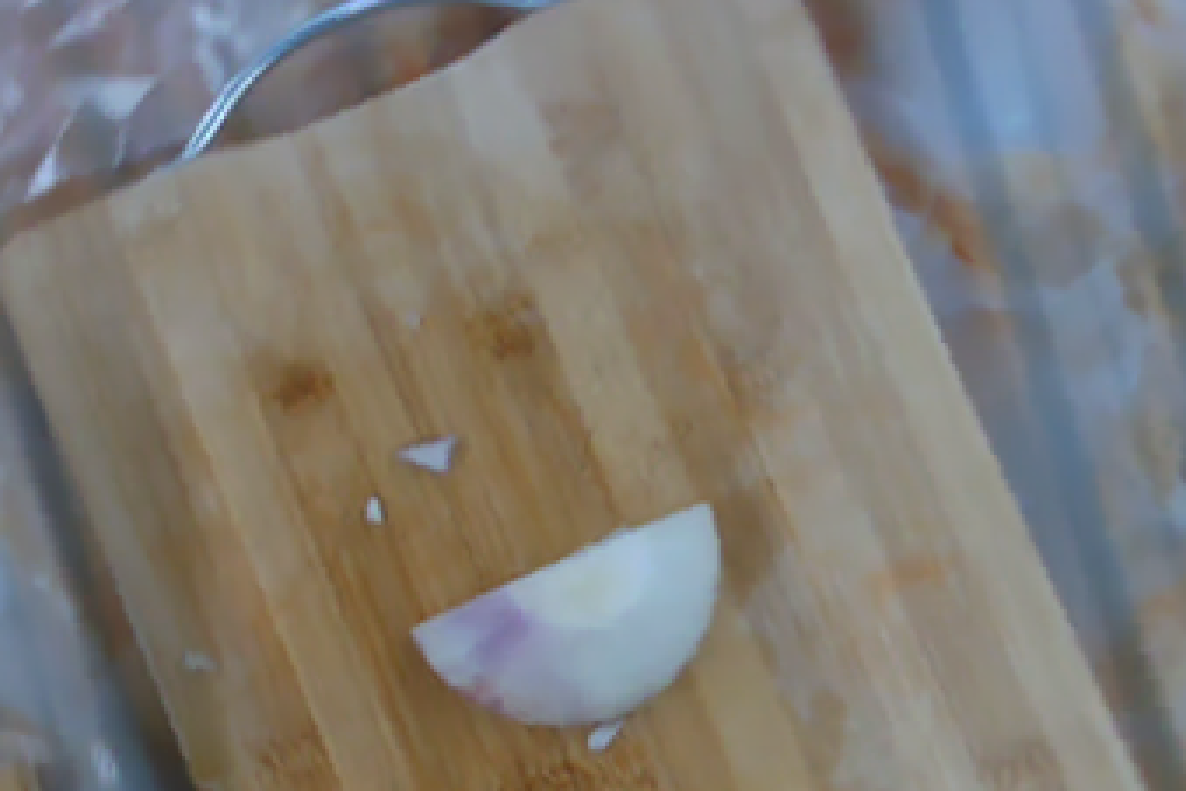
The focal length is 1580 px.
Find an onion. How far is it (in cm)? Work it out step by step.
Position in the image: (568, 645)
Opposite edges: (466, 694), (718, 579)
Span in pixels = √((718 - 466)² + (694 - 579)²) = 277 px
Real span ≈ 7.3 cm
Distance = focal length × real span / span in pixels = 1580 × 7.3 / 277 = 41.6 cm
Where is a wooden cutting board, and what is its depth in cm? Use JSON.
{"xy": [558, 264], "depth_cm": 43.8}
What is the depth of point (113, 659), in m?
0.460
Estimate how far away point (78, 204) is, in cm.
45.8
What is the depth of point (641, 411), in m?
0.435
